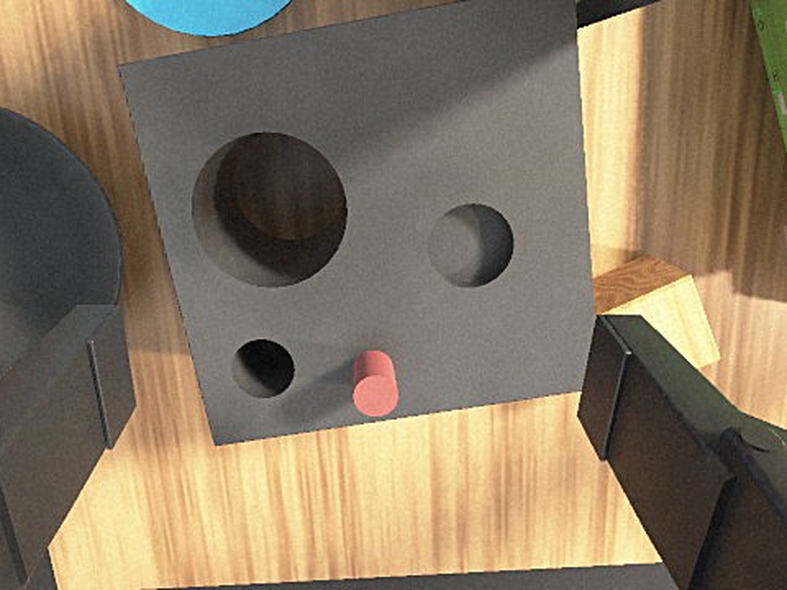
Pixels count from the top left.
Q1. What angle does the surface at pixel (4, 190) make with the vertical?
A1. ~90 degrees.

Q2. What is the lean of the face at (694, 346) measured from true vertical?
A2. ~90 degrees.

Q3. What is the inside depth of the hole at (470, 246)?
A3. ~7 millimeters.

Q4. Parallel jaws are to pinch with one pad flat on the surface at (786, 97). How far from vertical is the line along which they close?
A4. ~90 degrees.

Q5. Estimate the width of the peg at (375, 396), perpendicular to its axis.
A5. ~13 millimeters.

